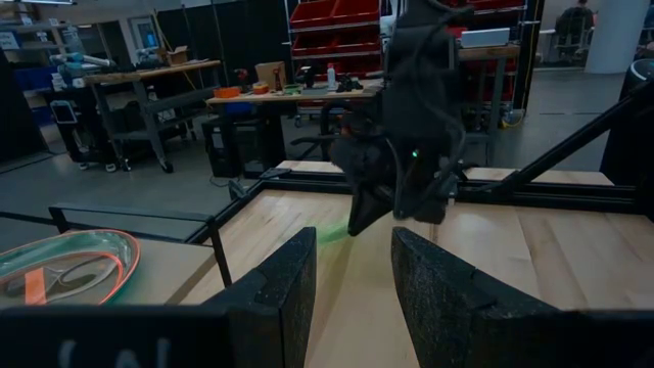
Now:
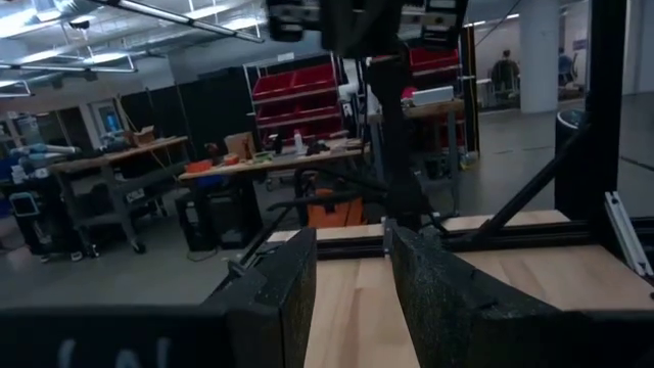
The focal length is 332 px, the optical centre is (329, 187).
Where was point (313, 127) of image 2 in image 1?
[349, 63]
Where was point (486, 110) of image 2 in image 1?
[544, 66]
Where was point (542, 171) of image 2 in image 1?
[594, 120]
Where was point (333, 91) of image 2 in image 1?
[375, 25]
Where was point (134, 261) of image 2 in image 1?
[162, 179]
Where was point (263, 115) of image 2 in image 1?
[298, 45]
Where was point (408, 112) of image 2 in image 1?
[453, 55]
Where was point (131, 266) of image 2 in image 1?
[158, 183]
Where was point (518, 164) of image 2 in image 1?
[567, 128]
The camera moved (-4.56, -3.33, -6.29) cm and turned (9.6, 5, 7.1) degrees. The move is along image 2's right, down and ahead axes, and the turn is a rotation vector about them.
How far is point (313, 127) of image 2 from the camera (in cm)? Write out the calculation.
Same point in image 1: (349, 63)
Lens distortion: small
Corrected for the turn = (349, 63) rotated by (-9.6, -5, -7.1) degrees = (308, 123)
Shift in x = 308 − 313 = -5 px, too small to triangulate
Depth by eye ≈ 389.0 cm
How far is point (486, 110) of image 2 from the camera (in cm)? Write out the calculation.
Same point in image 1: (544, 66)
Lens distortion: small
Corrected for the turn = (544, 66) rotated by (-9.6, -5, -7.1) degrees = (484, 109)
Shift in x = 484 − 486 = -2 px, too small to triangulate
Depth by eye ≈ 518.9 cm
